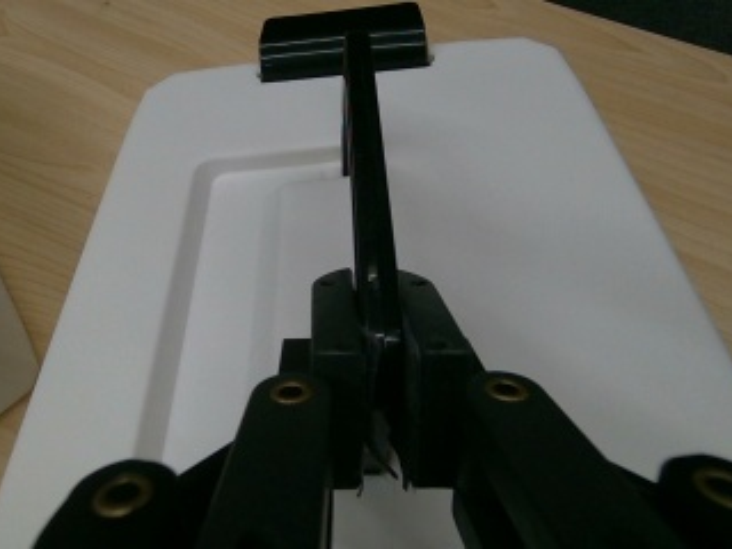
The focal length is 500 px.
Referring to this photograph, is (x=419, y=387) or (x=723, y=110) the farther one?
(x=723, y=110)

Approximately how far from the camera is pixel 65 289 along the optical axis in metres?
0.25

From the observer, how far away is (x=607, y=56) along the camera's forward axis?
31.4cm

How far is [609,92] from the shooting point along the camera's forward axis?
30.3cm

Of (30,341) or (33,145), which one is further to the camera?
(33,145)

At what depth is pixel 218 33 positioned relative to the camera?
0.33 meters

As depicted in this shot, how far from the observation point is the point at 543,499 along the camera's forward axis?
5.2cm

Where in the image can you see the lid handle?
[369, 172]

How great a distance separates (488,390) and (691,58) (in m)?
0.33

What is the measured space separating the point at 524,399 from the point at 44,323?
25.7 centimetres

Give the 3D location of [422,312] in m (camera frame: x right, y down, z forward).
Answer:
(0.009, 0.006, 0.086)

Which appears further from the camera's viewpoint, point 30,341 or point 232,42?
point 232,42

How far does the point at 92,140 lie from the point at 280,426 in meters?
0.30

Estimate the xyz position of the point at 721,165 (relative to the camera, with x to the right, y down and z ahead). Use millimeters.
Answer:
(190, -58, 281)

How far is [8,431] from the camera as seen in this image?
8.75 inches

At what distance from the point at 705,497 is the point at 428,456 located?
0.03 metres

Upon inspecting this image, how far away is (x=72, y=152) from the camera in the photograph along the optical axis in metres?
0.29

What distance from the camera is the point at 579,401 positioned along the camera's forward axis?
0.12 m
